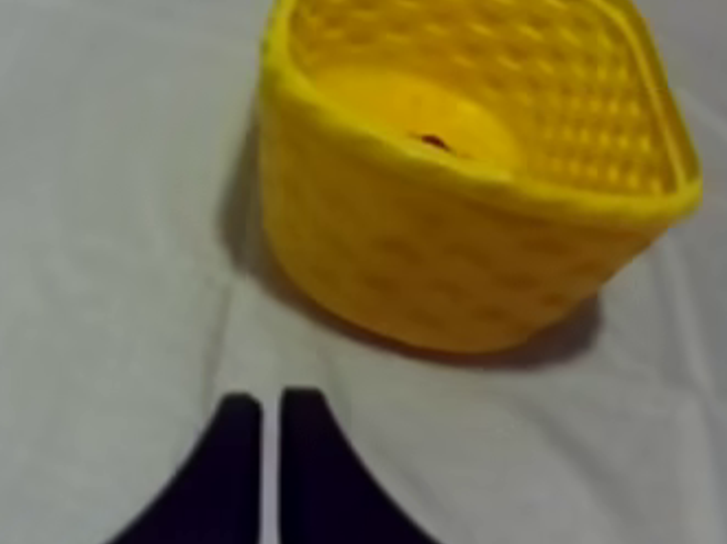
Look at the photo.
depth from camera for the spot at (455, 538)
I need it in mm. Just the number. 307
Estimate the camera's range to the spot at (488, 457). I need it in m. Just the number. 0.336
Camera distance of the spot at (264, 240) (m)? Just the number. 0.378
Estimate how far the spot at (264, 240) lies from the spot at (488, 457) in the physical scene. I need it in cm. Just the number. 13.6
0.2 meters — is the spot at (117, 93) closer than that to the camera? no
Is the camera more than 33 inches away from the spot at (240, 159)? no
